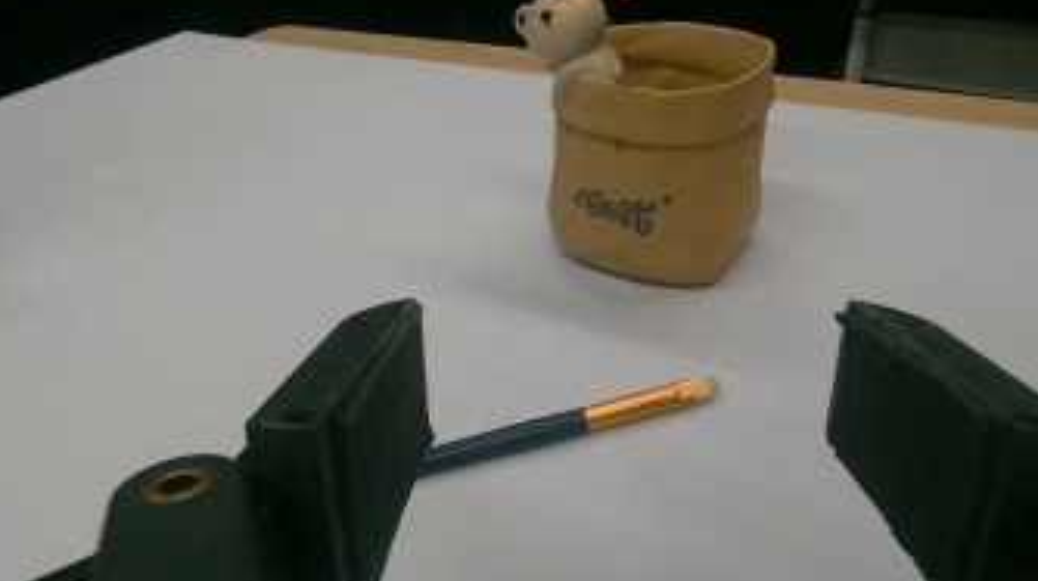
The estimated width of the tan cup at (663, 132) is 7.3 centimetres.
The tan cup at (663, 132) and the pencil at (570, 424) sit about 9.8 centimetres from each other.
